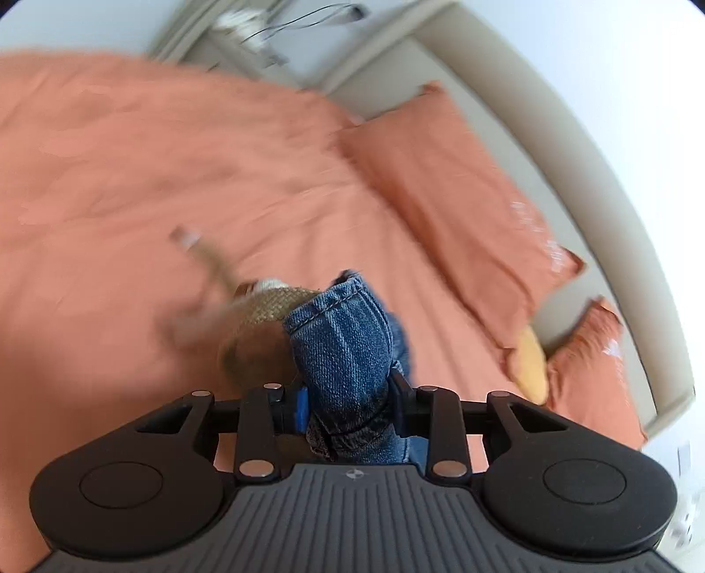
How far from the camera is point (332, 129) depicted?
65.3 centimetres

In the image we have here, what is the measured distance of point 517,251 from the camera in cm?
65.5

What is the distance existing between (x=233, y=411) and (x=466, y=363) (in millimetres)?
442

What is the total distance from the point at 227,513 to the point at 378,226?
485 mm

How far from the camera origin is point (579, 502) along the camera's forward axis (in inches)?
1.59

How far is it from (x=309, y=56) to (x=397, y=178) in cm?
70.7

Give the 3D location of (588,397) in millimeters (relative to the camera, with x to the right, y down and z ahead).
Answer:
(716, 301, 733)

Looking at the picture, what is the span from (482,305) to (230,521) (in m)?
0.701

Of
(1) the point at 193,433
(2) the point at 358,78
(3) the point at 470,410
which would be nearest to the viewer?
(1) the point at 193,433

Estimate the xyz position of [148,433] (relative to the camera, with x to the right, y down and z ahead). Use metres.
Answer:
(-0.049, 0.034, 0.064)

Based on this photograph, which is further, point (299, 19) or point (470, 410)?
point (299, 19)

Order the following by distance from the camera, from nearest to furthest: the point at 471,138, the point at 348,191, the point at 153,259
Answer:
the point at 153,259 → the point at 348,191 → the point at 471,138

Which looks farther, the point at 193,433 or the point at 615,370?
the point at 615,370

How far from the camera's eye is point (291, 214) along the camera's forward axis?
0.305 m

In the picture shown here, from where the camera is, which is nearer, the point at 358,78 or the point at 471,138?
the point at 471,138

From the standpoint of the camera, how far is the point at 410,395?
0.339 ft

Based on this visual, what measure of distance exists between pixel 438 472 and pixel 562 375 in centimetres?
94.7

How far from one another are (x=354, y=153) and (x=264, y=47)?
663 mm

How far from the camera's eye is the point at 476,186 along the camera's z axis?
652mm

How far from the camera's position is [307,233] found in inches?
12.22

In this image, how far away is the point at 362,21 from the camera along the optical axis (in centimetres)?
81.5

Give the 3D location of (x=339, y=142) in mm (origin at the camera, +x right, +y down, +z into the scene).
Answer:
(-18, -328, 638)

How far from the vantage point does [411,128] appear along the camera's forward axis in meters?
0.653
